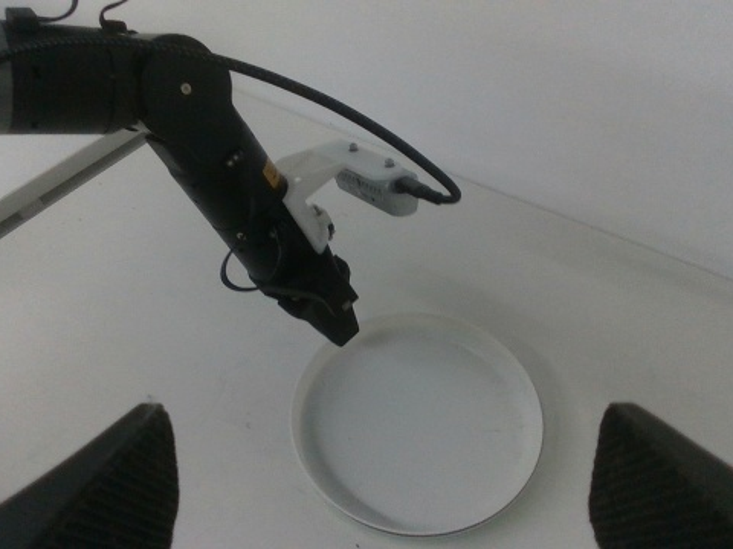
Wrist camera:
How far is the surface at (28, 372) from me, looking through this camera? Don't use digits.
five hundred ninety-three millimetres
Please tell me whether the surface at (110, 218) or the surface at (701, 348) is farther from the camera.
the surface at (110, 218)
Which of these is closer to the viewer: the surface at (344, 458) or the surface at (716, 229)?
the surface at (344, 458)
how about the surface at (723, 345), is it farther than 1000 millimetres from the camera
no
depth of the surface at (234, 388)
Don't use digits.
five hundred seventy-two millimetres
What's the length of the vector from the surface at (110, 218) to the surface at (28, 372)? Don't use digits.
two hundred millimetres
